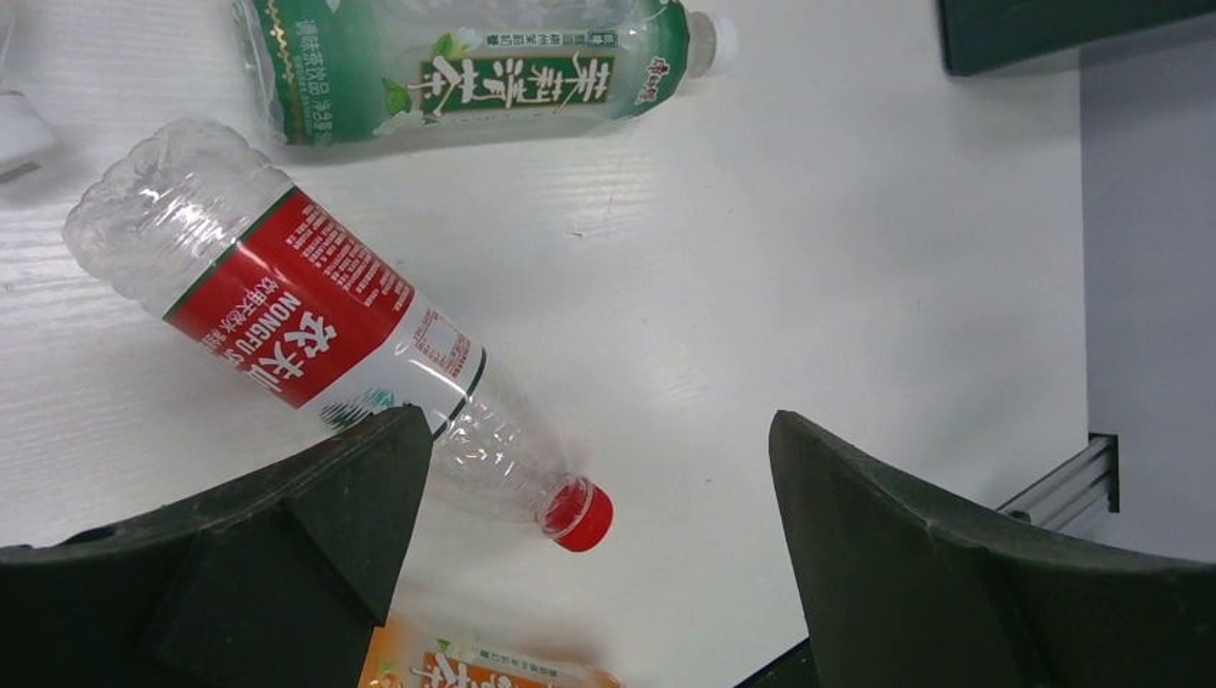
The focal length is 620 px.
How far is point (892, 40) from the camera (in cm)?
45.0
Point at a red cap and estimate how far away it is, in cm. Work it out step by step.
Position in the image: (580, 509)
Opposite edges: (555, 541), (604, 492)
Size in the image = √((604 - 555)² + (541 - 492)²) = 69 px
True size ≈ 3.1 cm
Depth = focal length · true size / size in the image = 620 · 3.1 / 69 = 27.9 cm
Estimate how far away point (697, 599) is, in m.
0.383
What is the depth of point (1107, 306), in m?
0.660
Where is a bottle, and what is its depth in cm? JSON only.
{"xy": [195, 228], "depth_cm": 18.4}
